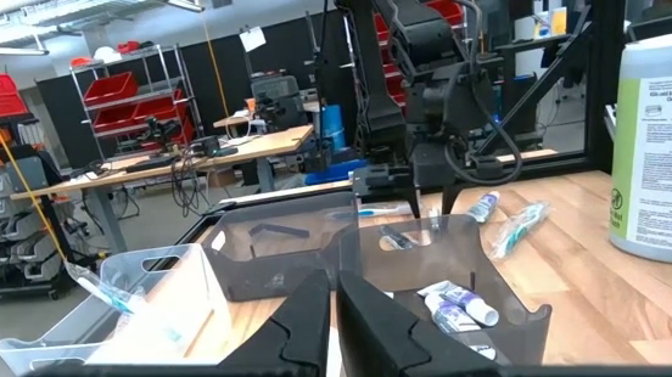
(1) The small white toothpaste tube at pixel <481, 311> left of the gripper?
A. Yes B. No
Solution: B.
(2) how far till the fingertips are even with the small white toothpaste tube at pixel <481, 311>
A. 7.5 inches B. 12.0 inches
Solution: A.
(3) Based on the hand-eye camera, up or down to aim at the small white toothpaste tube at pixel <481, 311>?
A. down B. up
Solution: A.
